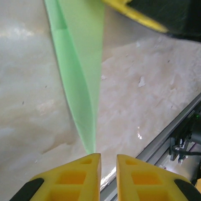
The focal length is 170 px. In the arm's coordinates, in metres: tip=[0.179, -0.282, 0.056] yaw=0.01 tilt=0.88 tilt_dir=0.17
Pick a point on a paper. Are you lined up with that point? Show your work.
Paper: at (81, 62)
Spot straight below the gripper: (62, 135)
Gap right in the image ~ 0.020 m
Gap up in the image ~ 0.051 m
Image right, in the arm's axes = (cos(yaw), sin(yaw)) = (cos(0.01), sin(0.01)) = (1.000, 0.010)
Image up, in the arm's axes = (-sin(yaw), cos(yaw)) = (-0.010, 1.000)
Move = gap right * image right + gap up * image up = 0.020 * (1.000, 0.010) + 0.051 * (-0.010, 1.000) = (0.019, 0.051) m
Target = tip + move = (0.179, -0.282) + (0.019, 0.051) = (0.198, -0.231) m
Distance to move = sqrt(0.019**2 + 0.051**2) = 0.054 m
Lined up (within 0.02 m)? 0.054 >= 0.02, so no
